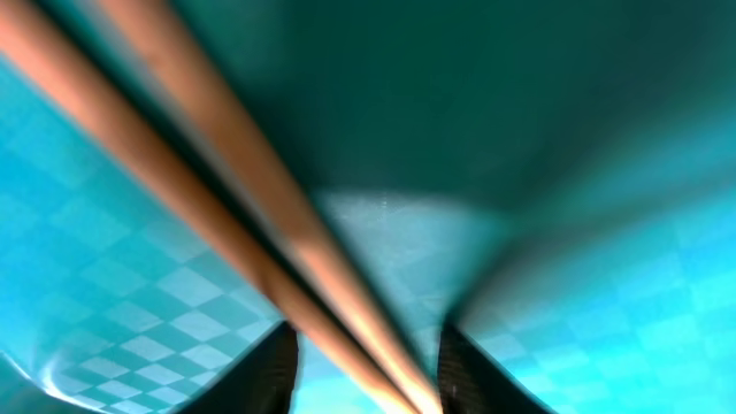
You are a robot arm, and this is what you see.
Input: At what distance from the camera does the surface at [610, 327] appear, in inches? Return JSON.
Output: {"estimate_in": 3.6}
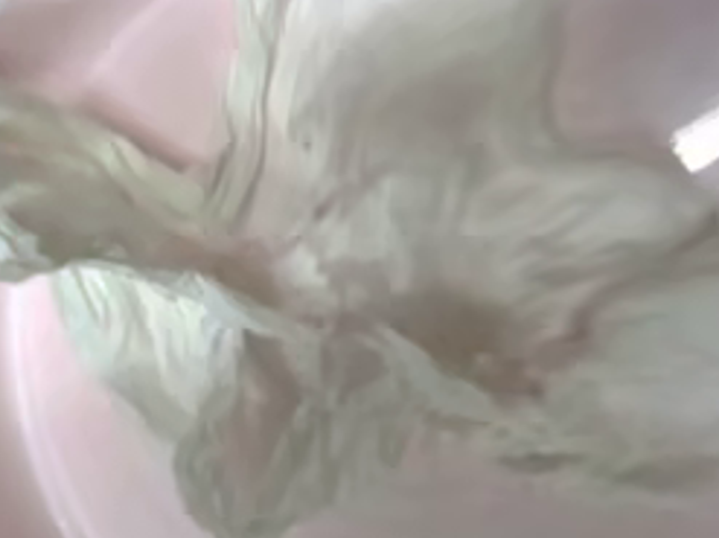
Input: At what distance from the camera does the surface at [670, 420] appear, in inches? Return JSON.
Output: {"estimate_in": 6.2}
